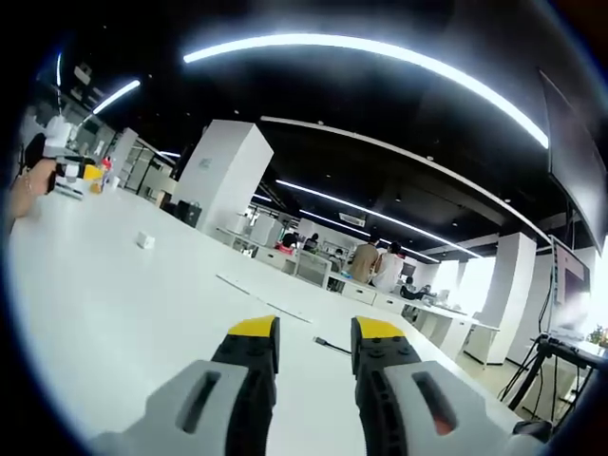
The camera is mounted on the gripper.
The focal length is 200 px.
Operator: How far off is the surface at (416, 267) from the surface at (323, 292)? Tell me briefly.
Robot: Measured point to point, the surface at (323, 292) and the surface at (416, 267) are 4980 mm apart.
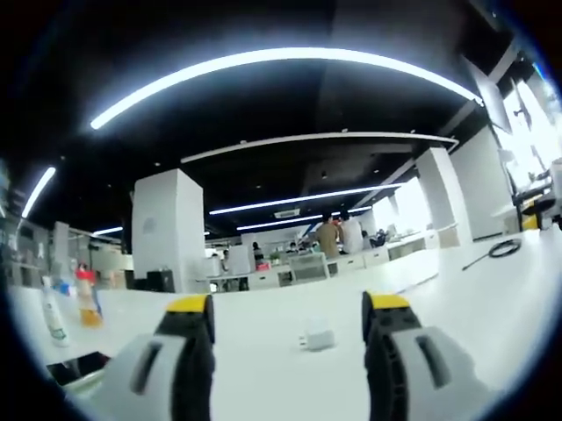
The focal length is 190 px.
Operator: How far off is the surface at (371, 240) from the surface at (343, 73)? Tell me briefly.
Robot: Measured point to point, the surface at (343, 73) and the surface at (371, 240) are 2939 mm apart.
